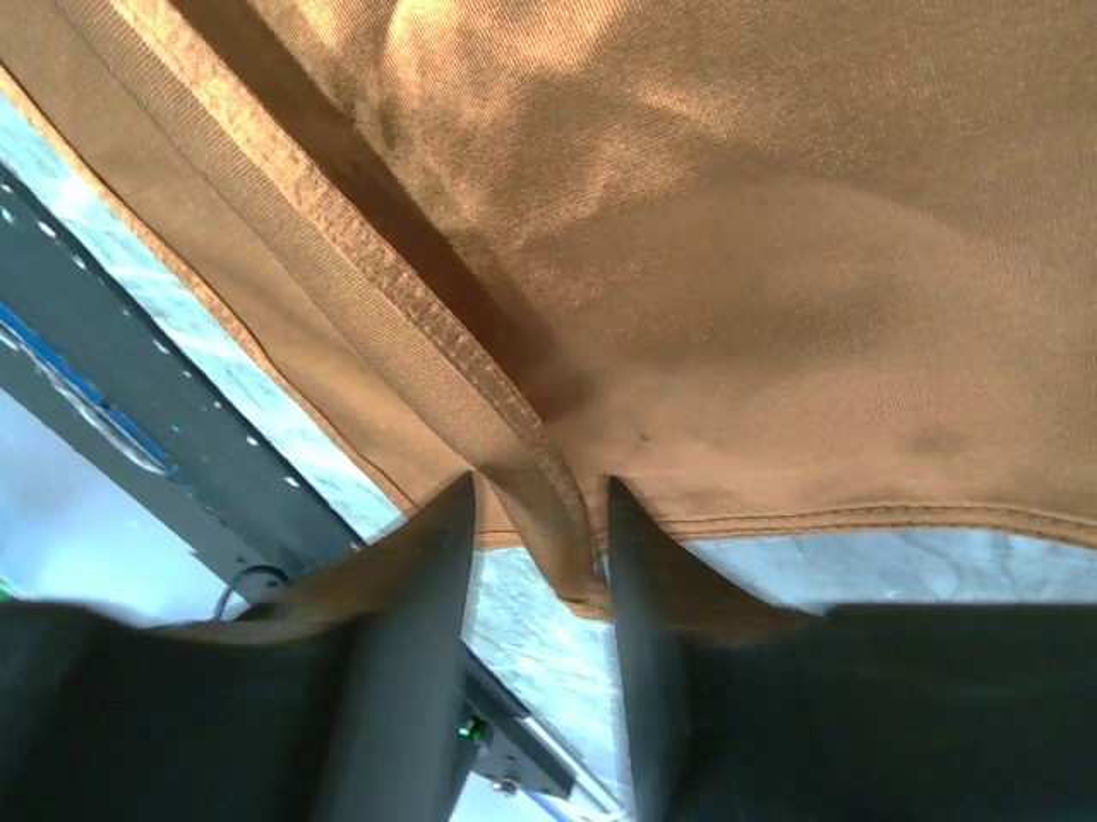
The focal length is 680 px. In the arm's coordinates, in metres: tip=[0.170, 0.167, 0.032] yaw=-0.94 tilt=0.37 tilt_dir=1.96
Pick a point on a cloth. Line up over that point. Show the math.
Cloth: at (748, 257)
Going straight down, the gripper lands at: (539, 486)
Gap right in the picture ~ 0.033 m
Gap up in the picture ~ 0.054 m
Picture right, in the arm's axes = (cos(yaw), sin(yaw)) = (cos(-0.94), sin(-0.94)) = (0.590, -0.808)
Picture up, in the arm's axes = (-sin(yaw), cos(yaw)) = (0.808, 0.590)
Move = gap right * picture right + gap up * picture up = 0.033 * (0.590, -0.808) + 0.054 * (0.808, 0.590) = (0.063, 0.005) m
Target = tip + move = (0.170, 0.167) + (0.063, 0.005) = (0.233, 0.172) m
Length of the move = sqrt(0.063**2 + 0.005**2) = 0.063 m
Lined up before moving (within 0.02 m)? 0.063 >= 0.02, so no
